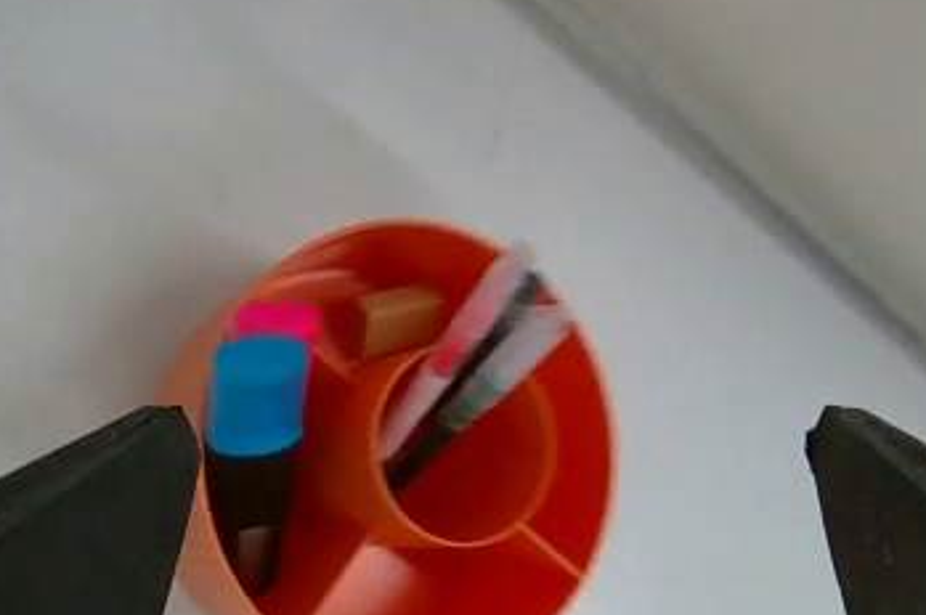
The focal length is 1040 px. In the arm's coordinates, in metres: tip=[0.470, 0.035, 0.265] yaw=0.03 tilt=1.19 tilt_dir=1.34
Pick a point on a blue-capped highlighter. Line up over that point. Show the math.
Blue-capped highlighter: at (256, 398)
Spot straight below the gripper: (113, 500)
Error right in the picture ≈ 0.013 m
Error up in the picture ≈ 0.024 m
Picture right, in the arm's axes = (cos(yaw), sin(yaw)) = (cos(0.03), sin(0.03)) = (1.000, 0.030)
Picture up, in the arm's axes = (-sin(yaw), cos(yaw)) = (-0.030, 1.000)
Move = error right × picture right + error up × picture up = 0.013 × (1.000, 0.030) + 0.024 × (-0.030, 1.000) = (0.012, 0.024) m
Goal = tip + move = (0.470, 0.035) + (0.012, 0.024) = (0.482, 0.059) m
Length of the move = √(0.012² + 0.024²) = 0.027 m
Lined up to begin with (within 0.02 m)? 0.027 ≥ 0.02, so no
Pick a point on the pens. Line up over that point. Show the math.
Pens: at (494, 364)
Spot straight below the gripper: (113, 500)
Error right in the picture ≈ 0.074 m
Error up in the picture ≈ 0.036 m
Picture right, in the arm's axes = (cos(yaw), sin(yaw)) = (cos(0.03), sin(0.03)) = (1.000, 0.030)
Picture up, in the arm's axes = (-sin(yaw), cos(yaw)) = (-0.030, 1.000)
Move = error right × picture right + error up × picture up = 0.074 × (1.000, 0.030) + 0.036 × (-0.030, 1.000) = (0.073, 0.038) m
Goal = tip + move = (0.470, 0.035) + (0.073, 0.038) = (0.543, 0.073) m
Length of the move = √(0.073² + 0.038²) = 0.082 m
Lined up to begin with (within 0.02 m)? 0.082 ≥ 0.02, so no
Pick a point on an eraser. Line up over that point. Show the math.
Eraser: at (396, 316)
Spot straight below the gripper: (113, 500)
Error right in the picture ≈ 0.084 m
Error up in the picture ≈ 0.067 m
Picture right, in the arm's axes = (cos(yaw), sin(yaw)) = (cos(0.03), sin(0.03)) = (1.000, 0.030)
Picture up, in the arm's axes = (-sin(yaw), cos(yaw)) = (-0.030, 1.000)
Move = error right × picture right + error up × picture up = 0.084 × (1.000, 0.030) + 0.067 × (-0.030, 1.000) = (0.082, 0.070) m
Goal = tip + move = (0.470, 0.035) + (0.082, 0.070) = (0.552, 0.105) m
Length of the move = √(0.082² + 0.070²) = 0.108 m
Lined up to begin with (within 0.02 m)? 0.108 ≥ 0.02, so no
